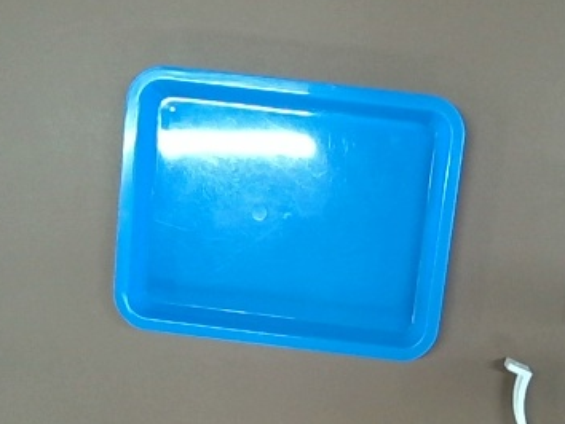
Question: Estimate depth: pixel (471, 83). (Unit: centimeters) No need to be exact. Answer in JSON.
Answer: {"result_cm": 62}

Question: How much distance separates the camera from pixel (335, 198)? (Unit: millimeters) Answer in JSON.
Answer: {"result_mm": 643}

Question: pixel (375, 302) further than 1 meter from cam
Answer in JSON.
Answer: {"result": false}

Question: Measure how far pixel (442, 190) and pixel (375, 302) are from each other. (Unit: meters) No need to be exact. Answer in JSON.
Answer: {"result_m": 0.14}

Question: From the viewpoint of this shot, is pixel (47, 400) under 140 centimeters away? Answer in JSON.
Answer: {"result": true}

